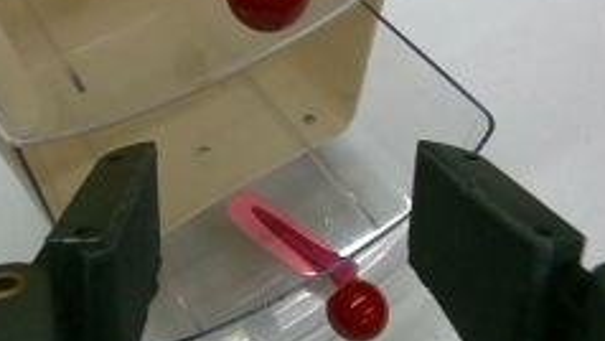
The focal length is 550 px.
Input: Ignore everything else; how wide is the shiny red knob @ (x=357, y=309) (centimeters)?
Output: Something like 1.7 cm.
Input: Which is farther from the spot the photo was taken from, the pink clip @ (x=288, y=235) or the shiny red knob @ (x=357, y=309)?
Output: I'd go with the pink clip.
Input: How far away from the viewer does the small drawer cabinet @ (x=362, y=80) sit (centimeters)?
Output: The depth is 21.6 cm.
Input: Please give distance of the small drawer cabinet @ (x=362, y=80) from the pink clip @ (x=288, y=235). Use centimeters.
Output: That's roughly 7.1 cm.
